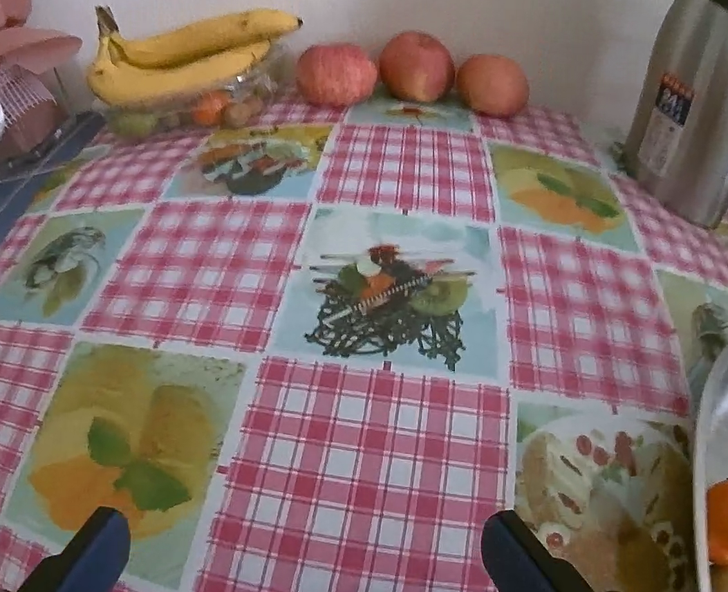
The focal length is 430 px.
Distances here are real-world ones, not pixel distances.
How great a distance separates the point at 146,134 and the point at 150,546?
39.0cm

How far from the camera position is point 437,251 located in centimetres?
26.0

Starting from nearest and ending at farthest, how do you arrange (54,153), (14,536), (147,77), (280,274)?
(14,536) → (280,274) → (147,77) → (54,153)

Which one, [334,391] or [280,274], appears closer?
[334,391]

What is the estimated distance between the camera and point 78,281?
247 millimetres

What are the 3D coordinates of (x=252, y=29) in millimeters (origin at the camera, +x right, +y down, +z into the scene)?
(-95, -272, 353)

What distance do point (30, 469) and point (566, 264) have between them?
34.1 cm

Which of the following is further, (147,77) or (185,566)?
(147,77)

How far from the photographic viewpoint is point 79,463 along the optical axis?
164mm

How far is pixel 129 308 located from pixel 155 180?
0.141 metres

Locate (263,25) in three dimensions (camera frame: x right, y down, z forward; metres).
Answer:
(-0.084, -0.275, 0.352)

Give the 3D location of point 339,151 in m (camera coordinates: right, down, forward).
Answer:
(-0.016, -0.119, 0.334)

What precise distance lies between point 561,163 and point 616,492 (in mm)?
280

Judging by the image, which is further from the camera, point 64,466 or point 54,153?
point 54,153

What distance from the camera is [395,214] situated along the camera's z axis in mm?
281

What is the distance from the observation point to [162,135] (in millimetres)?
383

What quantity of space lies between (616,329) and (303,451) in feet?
0.634

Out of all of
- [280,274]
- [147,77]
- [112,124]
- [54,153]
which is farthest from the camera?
[54,153]

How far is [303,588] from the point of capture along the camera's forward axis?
0.135m

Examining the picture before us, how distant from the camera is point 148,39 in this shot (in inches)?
13.57

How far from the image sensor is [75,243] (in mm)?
276

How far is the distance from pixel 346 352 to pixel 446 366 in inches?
1.98

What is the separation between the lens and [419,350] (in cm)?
21.1
